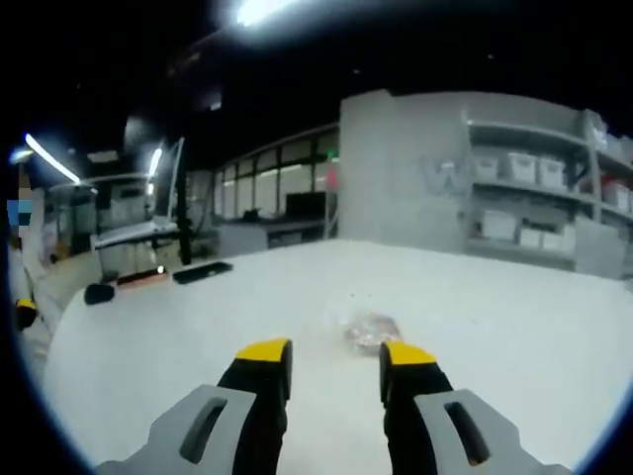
the point at (419, 214) camera distance (m): 1.152
the point at (337, 209) depth from viewpoint (m): 2.791
distance camera to the point at (181, 220) (m): 0.586
range to the point at (333, 278) (m): 0.511
the point at (184, 272) depth (from camera) (m): 0.458
the point at (354, 222) z-depth (m): 2.715
distance between the point at (337, 209) and the point at (236, 185) (m): 3.360
